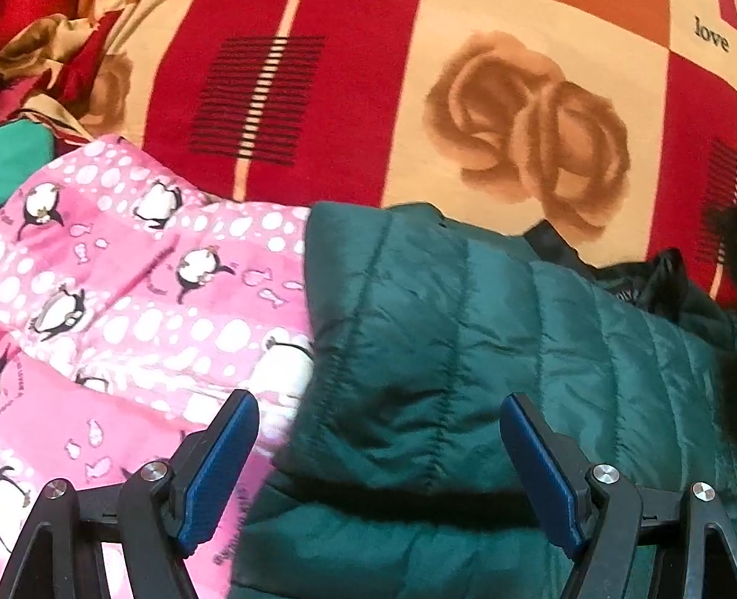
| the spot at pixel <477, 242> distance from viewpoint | 23.2 centimetres |
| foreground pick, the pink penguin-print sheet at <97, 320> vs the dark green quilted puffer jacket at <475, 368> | The dark green quilted puffer jacket |
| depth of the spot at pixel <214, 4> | 29.8 centimetres |
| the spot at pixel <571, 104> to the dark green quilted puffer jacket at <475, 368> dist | 27.1 centimetres |
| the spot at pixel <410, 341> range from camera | 16.6 centimetres |
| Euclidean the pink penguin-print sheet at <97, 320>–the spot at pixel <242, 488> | 15.5 centimetres |
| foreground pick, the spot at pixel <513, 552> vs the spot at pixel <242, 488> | The spot at pixel <513, 552> |
